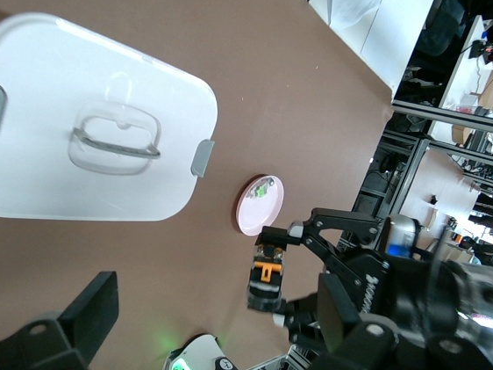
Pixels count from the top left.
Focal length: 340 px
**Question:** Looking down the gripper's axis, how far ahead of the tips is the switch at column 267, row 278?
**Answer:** 147 mm

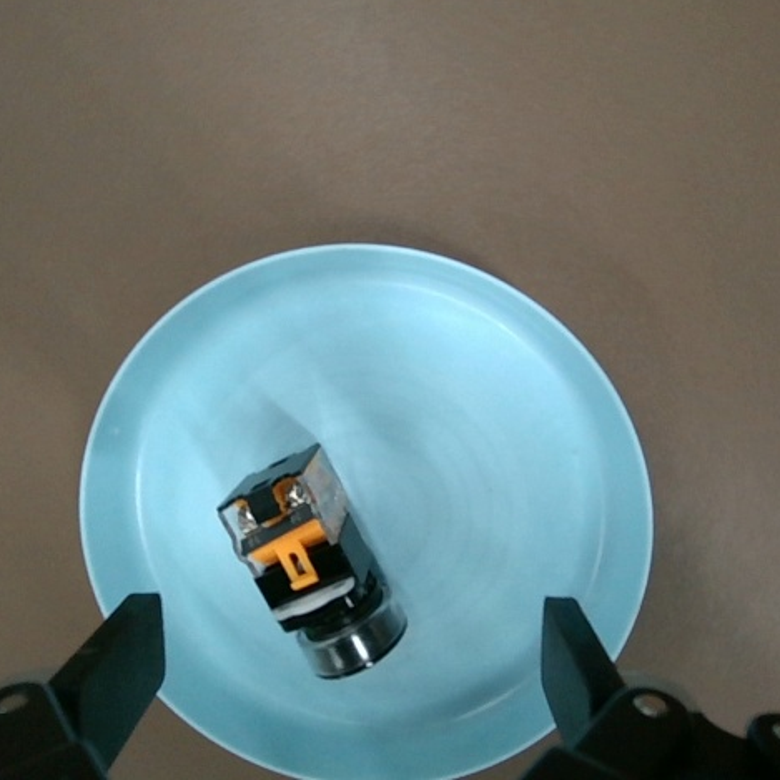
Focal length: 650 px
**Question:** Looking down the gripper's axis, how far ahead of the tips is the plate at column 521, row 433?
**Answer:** 54 mm

